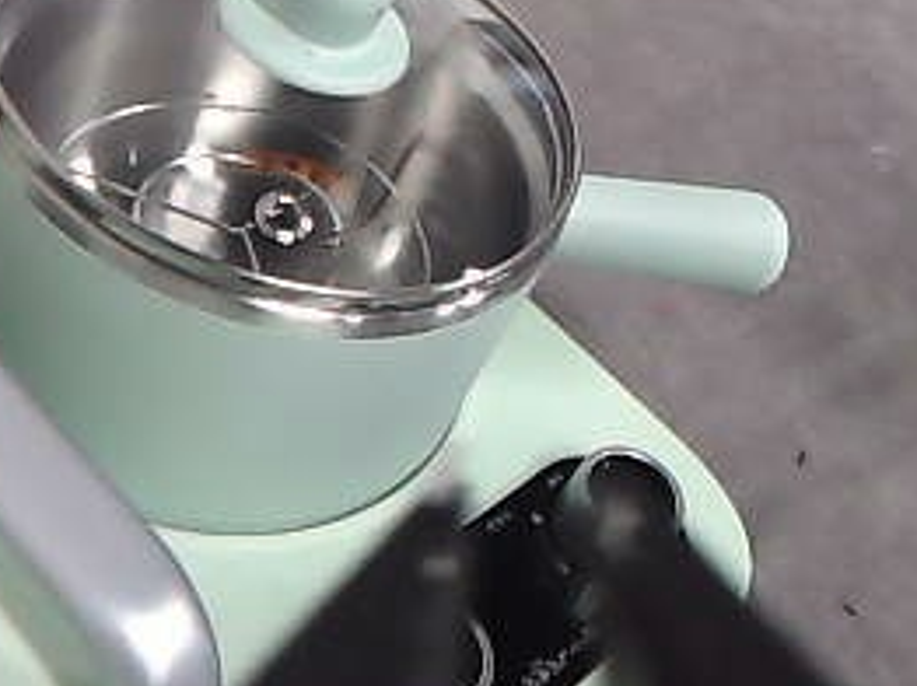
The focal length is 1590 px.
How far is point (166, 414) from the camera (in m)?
0.371
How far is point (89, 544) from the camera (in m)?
0.309
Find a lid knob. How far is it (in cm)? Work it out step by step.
Position in the image: (309, 19)
Opposite edges: (222, 5), (390, 5)
Apparent size = 390 - 222 = 168 px
Real size ≈ 4.2 cm
Depth = focal length × real size / apparent size = 1590 × 4.2 / 168 = 39.8 cm
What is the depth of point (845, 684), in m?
0.514
